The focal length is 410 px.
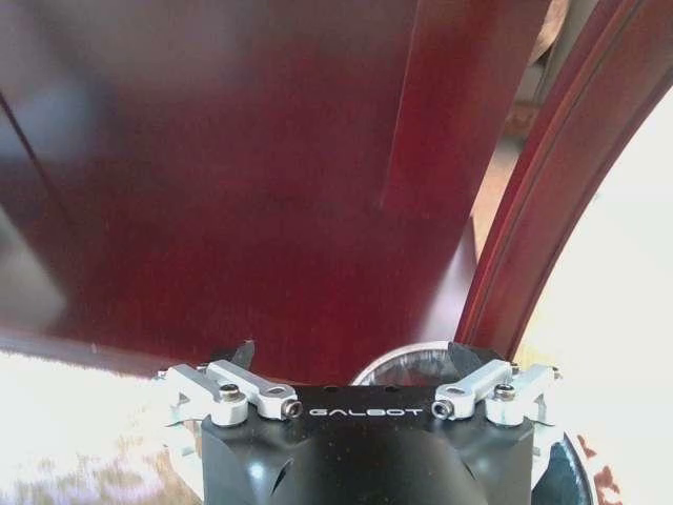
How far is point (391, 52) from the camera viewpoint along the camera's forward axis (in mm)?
565

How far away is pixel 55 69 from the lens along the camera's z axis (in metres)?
0.784

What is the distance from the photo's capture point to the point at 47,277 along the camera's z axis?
2.346 feet

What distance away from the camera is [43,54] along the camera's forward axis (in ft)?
2.511

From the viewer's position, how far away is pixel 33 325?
645mm

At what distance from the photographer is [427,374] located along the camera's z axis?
428 millimetres

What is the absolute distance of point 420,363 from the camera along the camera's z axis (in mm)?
423

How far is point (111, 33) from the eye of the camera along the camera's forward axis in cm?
56.4

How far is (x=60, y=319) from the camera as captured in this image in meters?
0.657
